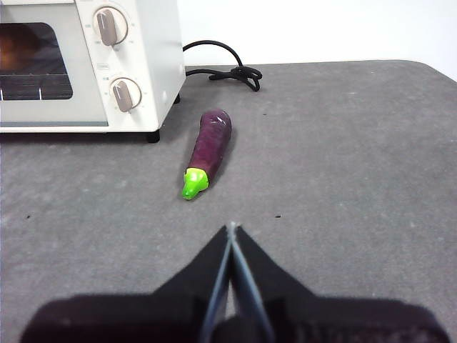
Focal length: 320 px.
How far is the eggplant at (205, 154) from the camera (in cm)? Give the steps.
True span ≈ 3.5 cm
Opposite edges: (193, 151), (222, 159)
Span in pixels = √((222 − 193)² + (159 − 151)²) = 30 px
Distance from the camera = focal length × true span / span in pixels = 320 × 3.5 / 30 = 37.3 cm
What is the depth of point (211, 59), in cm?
75.7
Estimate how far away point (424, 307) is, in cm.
23.3
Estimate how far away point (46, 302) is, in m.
0.242
